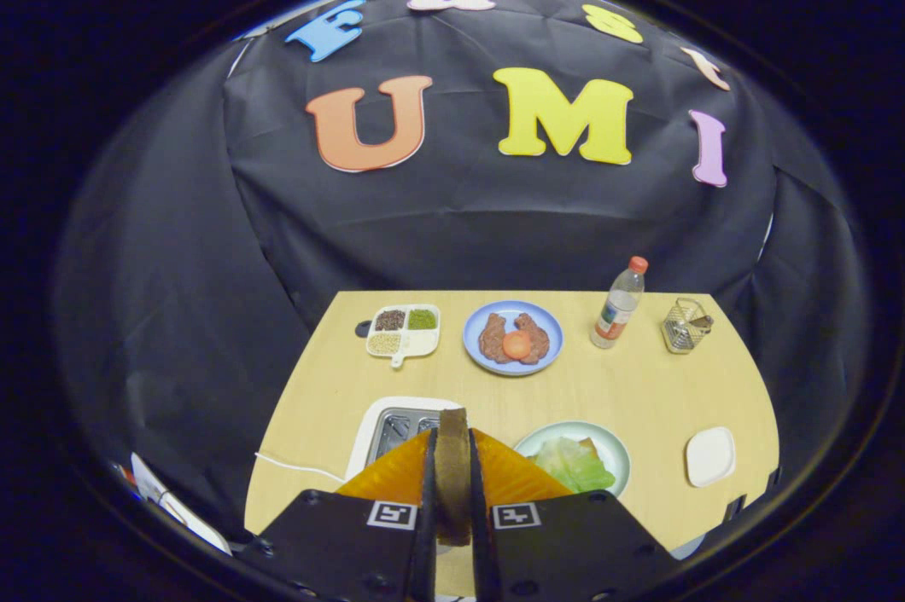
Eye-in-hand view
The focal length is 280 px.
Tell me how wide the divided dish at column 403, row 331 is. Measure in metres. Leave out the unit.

0.163

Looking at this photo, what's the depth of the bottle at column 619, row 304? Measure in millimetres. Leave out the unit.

452

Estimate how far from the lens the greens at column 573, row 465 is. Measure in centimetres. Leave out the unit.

32.3

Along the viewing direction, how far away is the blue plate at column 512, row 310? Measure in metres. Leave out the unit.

0.627

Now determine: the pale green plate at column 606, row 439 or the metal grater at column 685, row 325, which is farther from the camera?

metal grater

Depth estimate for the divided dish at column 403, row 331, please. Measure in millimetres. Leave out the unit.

590

